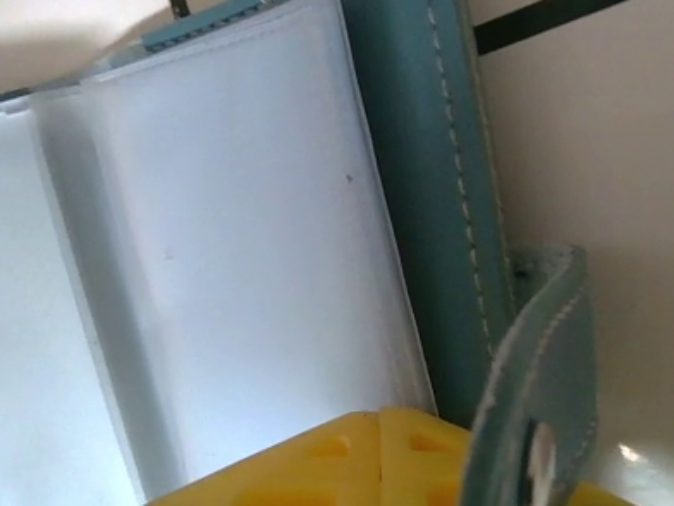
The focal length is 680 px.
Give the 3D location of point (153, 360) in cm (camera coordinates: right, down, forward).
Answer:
(-3.2, 1.9, 12.4)

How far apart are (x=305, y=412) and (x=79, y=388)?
0.170 ft

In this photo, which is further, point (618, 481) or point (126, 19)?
point (126, 19)

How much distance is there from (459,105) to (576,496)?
0.150 feet

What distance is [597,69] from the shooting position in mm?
82

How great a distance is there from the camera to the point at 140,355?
125 mm

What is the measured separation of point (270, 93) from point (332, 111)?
0.035 feet

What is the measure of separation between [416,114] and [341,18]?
16 mm

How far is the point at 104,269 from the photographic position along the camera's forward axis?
123 mm

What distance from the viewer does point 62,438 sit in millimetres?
140

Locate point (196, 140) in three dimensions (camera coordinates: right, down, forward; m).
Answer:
(-0.022, -0.017, 0.105)

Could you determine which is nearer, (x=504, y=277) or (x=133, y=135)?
(x=504, y=277)

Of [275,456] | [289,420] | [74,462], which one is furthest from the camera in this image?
[74,462]

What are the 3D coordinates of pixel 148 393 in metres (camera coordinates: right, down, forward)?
(-0.034, 0.025, 0.126)

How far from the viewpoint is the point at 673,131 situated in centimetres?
7.9

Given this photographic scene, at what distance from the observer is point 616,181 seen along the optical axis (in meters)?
0.085

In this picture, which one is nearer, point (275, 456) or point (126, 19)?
point (275, 456)

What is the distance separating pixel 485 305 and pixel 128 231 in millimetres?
63

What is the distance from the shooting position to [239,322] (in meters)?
0.110

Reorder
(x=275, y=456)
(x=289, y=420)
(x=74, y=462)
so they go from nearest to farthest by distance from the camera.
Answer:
(x=275, y=456), (x=289, y=420), (x=74, y=462)

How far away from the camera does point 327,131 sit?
0.091 meters

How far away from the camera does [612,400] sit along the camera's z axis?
0.309 feet
